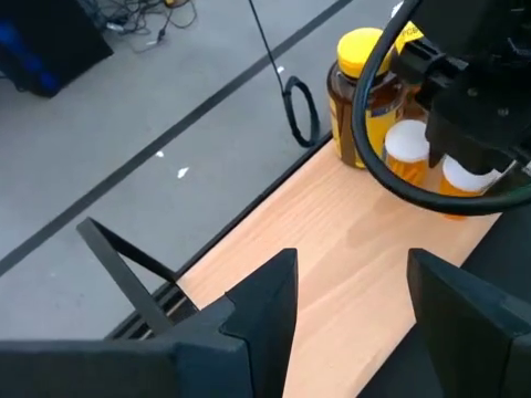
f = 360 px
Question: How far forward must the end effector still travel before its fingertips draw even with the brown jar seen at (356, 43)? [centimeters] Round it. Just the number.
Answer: 23

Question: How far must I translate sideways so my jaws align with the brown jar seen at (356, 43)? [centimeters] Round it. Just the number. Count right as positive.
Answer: +2

